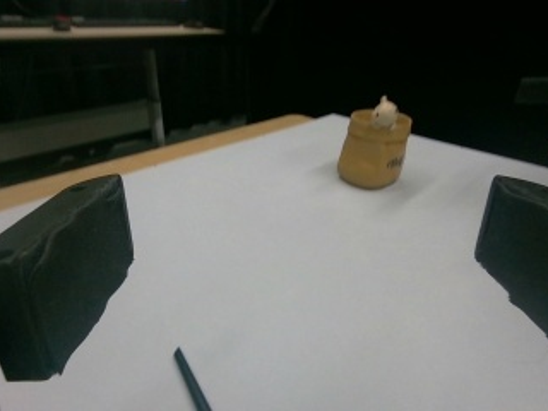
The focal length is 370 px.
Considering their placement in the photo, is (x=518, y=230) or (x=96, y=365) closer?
(x=518, y=230)

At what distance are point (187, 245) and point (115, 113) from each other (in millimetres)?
1657

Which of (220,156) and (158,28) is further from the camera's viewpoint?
(158,28)

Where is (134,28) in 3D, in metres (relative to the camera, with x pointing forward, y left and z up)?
(1.386, 0.521, 0.662)

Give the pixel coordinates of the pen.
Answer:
(190,379)

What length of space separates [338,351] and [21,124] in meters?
1.743

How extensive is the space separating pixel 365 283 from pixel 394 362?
0.077 m

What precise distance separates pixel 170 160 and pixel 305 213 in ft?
0.807

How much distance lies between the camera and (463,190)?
47.5cm

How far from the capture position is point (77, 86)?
1.824 metres

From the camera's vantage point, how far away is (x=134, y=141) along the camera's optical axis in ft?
6.705

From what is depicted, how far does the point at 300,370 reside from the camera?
0.227 metres

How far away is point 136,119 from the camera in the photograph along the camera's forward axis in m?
1.861

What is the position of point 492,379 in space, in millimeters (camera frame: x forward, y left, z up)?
(228, -136, -108)

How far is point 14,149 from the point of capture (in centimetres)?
153.2

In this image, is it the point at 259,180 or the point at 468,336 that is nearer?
the point at 468,336

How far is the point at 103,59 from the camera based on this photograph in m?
1.860

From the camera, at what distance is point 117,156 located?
6.951 ft
